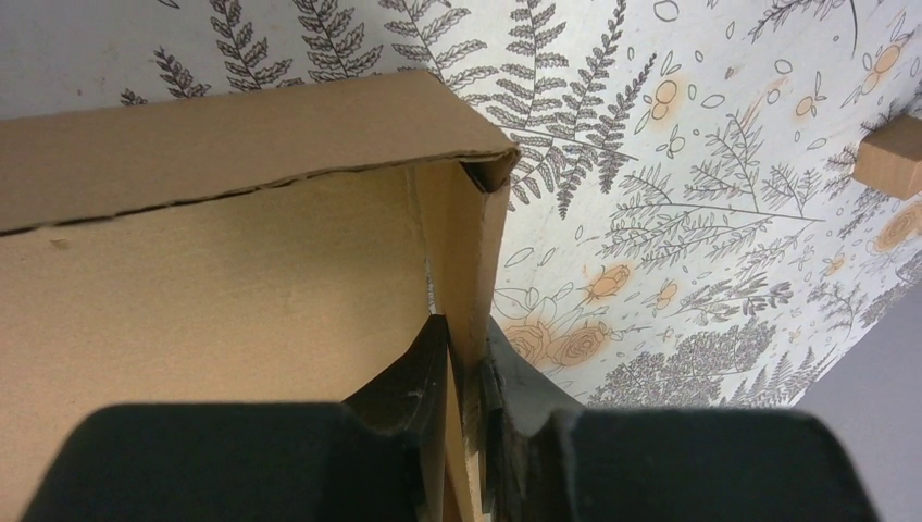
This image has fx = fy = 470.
> What lateral offset separates the small wooden cube from the gripper's fingertips? Answer in cm.
To line the gripper up with the small wooden cube, it needs to move 20.0 cm to the right.
> The plain brown corrugated-cardboard paper box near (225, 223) - right of the hand or not? True or false?
false
> How far forward until the jaws are level with the plain brown corrugated-cardboard paper box? Answer in cm.
The plain brown corrugated-cardboard paper box lies ahead of the gripper tips, along the gripper axis, by 0.6 cm.
